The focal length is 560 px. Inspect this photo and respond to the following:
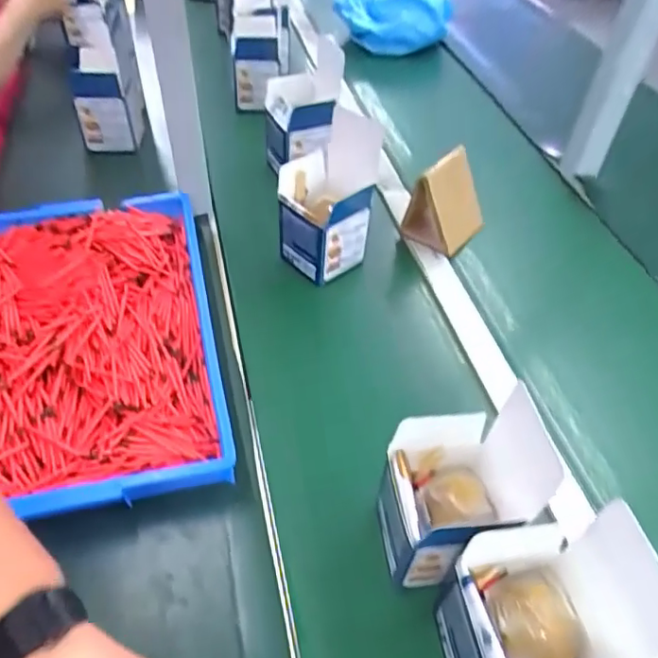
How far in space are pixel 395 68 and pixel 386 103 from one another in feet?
0.29

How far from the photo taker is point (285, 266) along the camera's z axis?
77.9cm

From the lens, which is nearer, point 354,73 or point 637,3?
point 637,3

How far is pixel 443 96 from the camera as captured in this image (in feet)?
4.39

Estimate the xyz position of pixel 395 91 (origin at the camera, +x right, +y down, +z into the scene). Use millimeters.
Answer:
(153, -548, 1326)

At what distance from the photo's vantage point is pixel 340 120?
0.67m

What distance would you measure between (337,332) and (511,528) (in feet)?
1.20

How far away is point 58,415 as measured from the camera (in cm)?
53.9

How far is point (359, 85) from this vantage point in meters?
1.30

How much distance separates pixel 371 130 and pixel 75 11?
696 millimetres

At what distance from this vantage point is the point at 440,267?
77.0cm

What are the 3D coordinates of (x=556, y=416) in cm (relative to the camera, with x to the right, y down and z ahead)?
(23.7, 9.2, 58.4)

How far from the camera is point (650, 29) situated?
72.3 centimetres

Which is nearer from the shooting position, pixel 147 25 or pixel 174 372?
pixel 174 372

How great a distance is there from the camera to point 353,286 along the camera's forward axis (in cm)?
72.7

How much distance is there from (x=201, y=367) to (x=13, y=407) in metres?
0.19

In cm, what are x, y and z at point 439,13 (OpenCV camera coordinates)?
(23.4, -67.0, 123.4)

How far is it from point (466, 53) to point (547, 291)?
569 millimetres

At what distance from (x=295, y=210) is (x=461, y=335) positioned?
299 millimetres

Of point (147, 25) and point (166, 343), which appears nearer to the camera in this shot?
point (166, 343)

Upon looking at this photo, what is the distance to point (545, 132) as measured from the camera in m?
1.38

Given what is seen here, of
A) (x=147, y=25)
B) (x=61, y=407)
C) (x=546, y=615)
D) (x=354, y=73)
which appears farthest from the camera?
(x=147, y=25)

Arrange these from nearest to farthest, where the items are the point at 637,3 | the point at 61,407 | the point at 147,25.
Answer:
the point at 61,407, the point at 637,3, the point at 147,25
